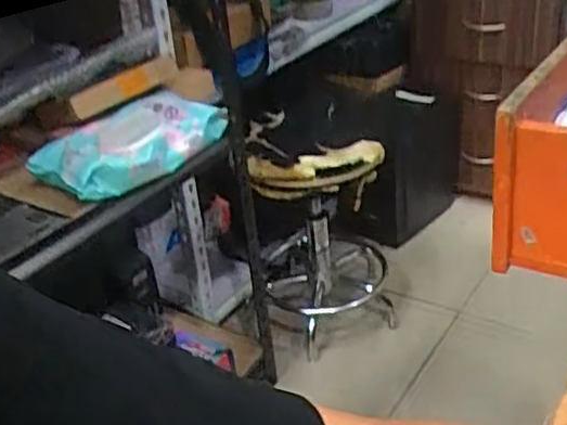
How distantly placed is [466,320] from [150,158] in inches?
38.25

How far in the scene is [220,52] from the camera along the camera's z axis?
1.268 meters

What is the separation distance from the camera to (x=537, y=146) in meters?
0.731

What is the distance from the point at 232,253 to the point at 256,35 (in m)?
0.563

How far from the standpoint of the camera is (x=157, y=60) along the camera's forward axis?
4.004 ft

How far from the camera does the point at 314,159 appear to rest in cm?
136.3

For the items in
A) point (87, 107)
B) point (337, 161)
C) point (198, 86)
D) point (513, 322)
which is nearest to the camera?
point (87, 107)

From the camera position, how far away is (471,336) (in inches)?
66.00

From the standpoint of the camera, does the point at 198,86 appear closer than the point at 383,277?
Yes

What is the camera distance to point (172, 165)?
101.4 cm

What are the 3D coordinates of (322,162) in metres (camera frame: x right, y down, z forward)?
(0.076, -0.098, 1.369)

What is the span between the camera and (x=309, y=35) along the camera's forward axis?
1.714m

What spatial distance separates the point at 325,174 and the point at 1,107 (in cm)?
58.0

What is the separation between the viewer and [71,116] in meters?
1.083

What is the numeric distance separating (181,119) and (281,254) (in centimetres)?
68.8

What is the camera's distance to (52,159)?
100.1 centimetres

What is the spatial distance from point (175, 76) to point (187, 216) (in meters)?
0.356

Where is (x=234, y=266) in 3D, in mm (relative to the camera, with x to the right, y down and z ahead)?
(-120, 132, 1752)

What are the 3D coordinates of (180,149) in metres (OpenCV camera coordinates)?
(-0.152, -0.094, 1.052)

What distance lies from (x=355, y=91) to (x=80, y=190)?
112.7cm

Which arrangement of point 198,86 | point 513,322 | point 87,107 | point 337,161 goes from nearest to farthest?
point 87,107
point 198,86
point 337,161
point 513,322

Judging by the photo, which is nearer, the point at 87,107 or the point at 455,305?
the point at 87,107
